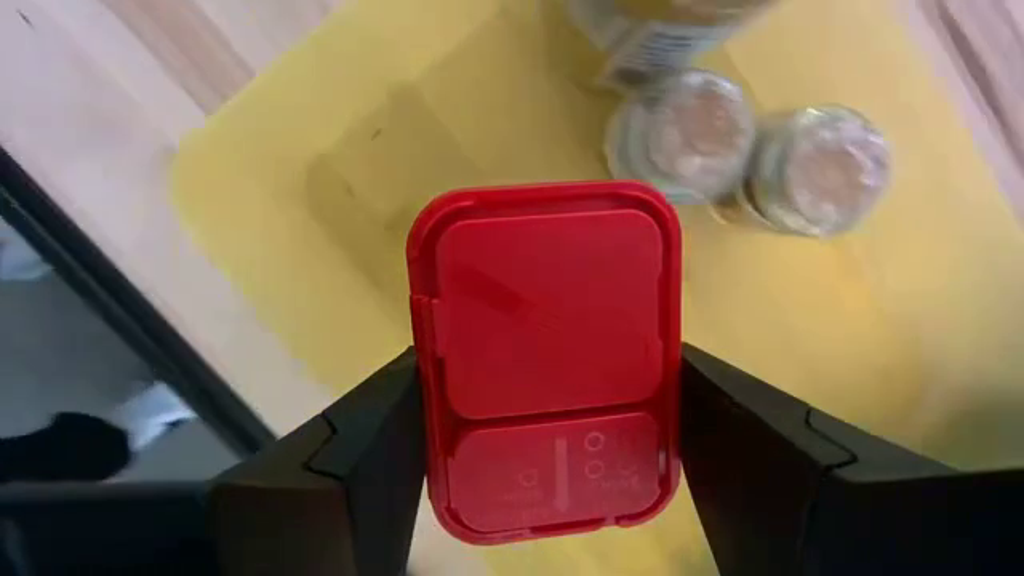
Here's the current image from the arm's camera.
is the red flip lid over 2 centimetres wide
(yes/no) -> yes
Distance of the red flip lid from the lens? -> 8.9 centimetres
